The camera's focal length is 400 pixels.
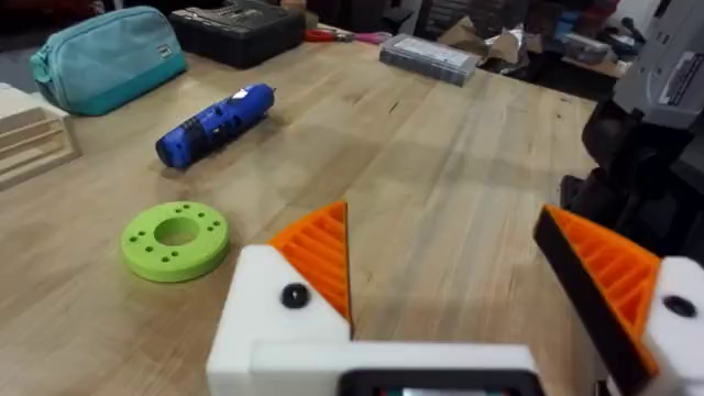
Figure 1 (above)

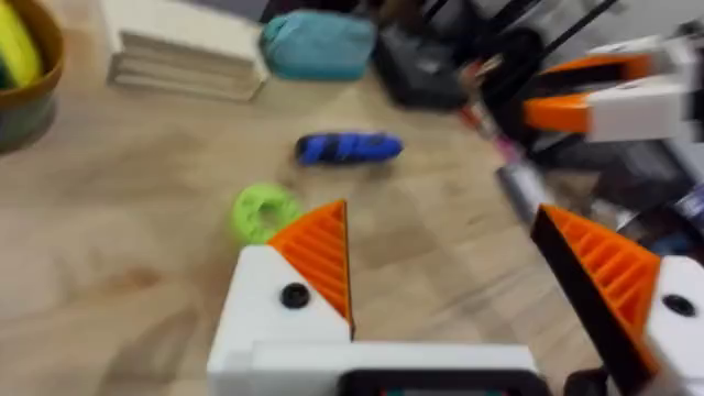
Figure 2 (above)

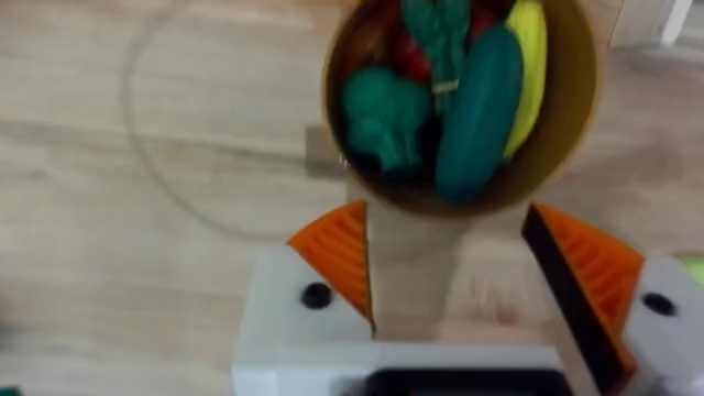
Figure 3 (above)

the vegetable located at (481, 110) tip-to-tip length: 3 in
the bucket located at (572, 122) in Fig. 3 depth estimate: 8 in
